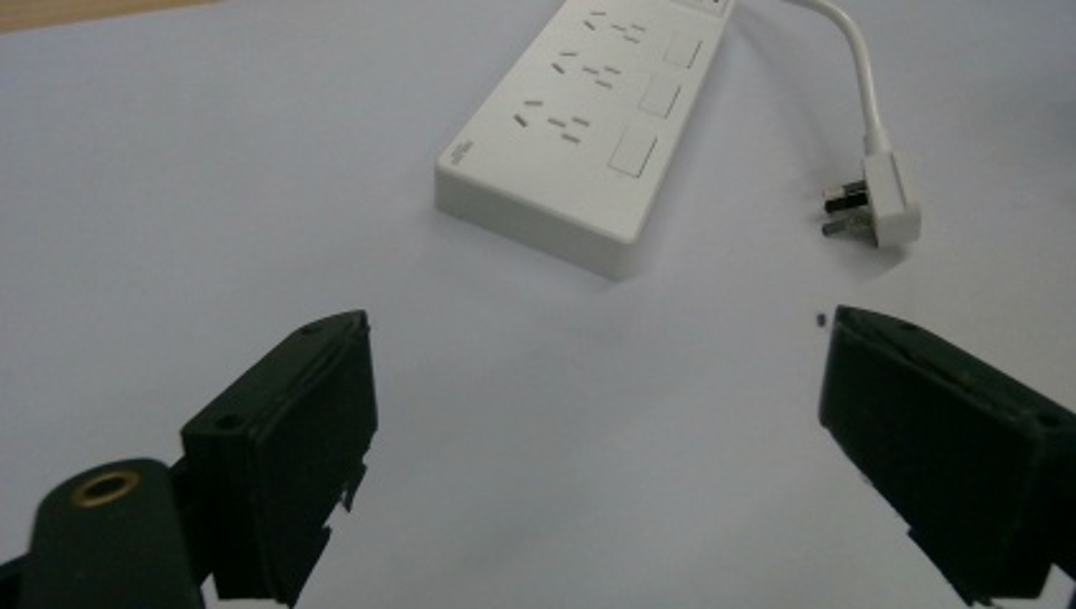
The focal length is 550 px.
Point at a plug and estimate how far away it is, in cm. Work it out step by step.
Location: (871, 206)
Opposite edges: (826, 199), (912, 199)
Size in pixels = 912 - 826 = 86 px
True size ≈ 3.6 cm
Depth = focal length * true size / size in pixels = 550 * 3.6 / 86 = 23.0 cm
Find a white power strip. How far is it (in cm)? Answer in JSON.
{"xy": [554, 161], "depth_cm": 22.7}
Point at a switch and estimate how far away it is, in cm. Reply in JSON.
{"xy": [638, 140], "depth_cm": 24.0}
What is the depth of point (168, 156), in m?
0.239
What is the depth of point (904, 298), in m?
0.241
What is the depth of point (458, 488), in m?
0.177
